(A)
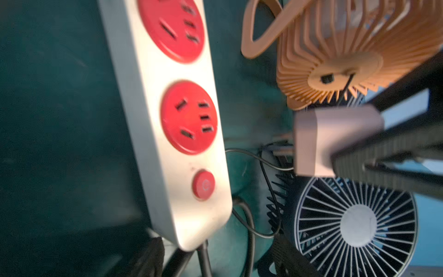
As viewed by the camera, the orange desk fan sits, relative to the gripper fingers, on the right.
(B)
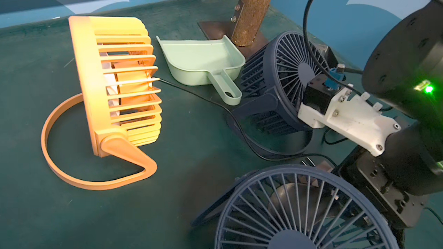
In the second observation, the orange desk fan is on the left.
